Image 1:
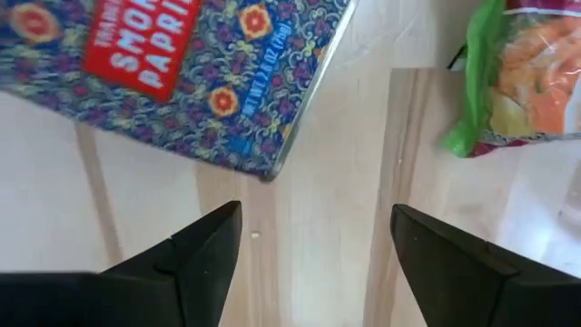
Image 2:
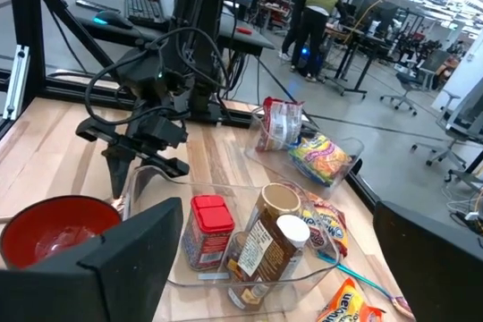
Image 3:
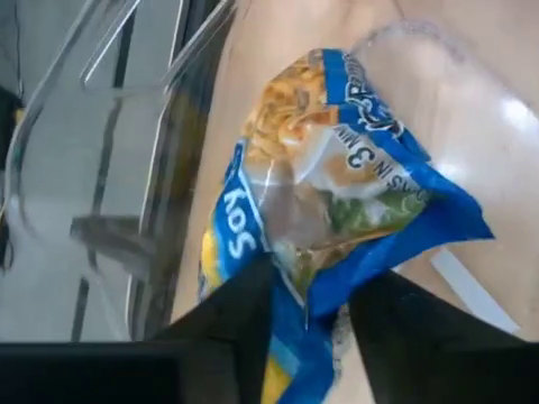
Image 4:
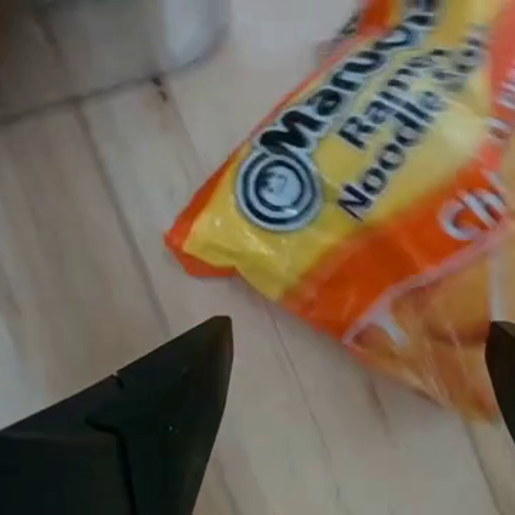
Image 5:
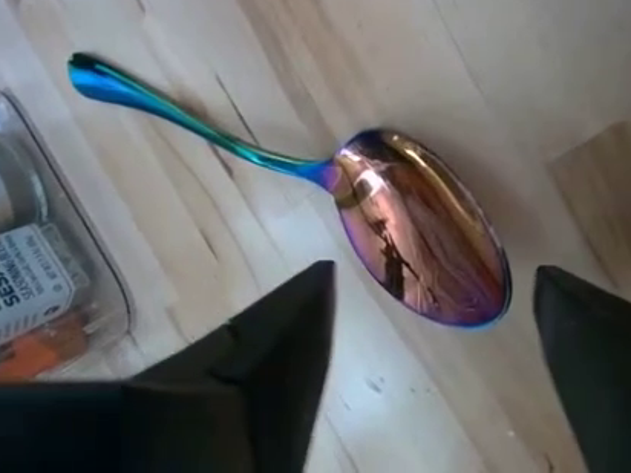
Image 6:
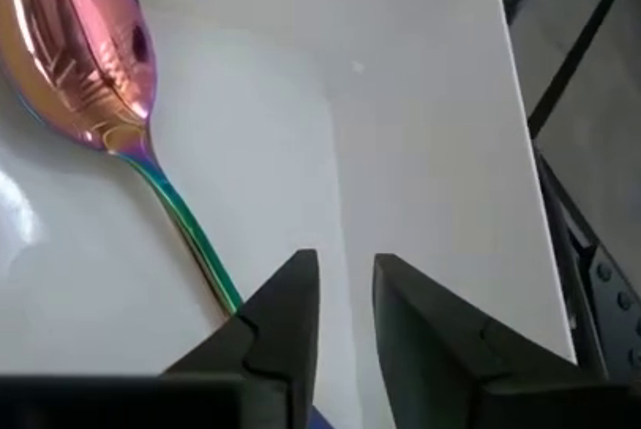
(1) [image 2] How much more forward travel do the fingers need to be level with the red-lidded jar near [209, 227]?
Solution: 0.216 m.
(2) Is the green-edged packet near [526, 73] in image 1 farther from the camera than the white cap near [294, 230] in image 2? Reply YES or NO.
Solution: NO.
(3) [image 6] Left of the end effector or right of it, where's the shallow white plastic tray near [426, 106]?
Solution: Right.
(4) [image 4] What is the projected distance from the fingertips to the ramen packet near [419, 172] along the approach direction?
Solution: 0.022 m.
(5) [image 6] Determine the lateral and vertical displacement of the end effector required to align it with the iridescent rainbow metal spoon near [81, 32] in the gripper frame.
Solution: Left 0.067 m; up 0.046 m.
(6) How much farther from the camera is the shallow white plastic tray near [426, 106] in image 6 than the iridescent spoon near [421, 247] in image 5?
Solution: 0.054 m.
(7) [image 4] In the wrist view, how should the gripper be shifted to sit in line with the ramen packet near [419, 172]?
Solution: Right 0.015 m; up 0.035 m.
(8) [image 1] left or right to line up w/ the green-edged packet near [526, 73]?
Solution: Right.
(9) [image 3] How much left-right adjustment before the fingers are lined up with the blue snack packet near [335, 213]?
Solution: Right 0.003 m.
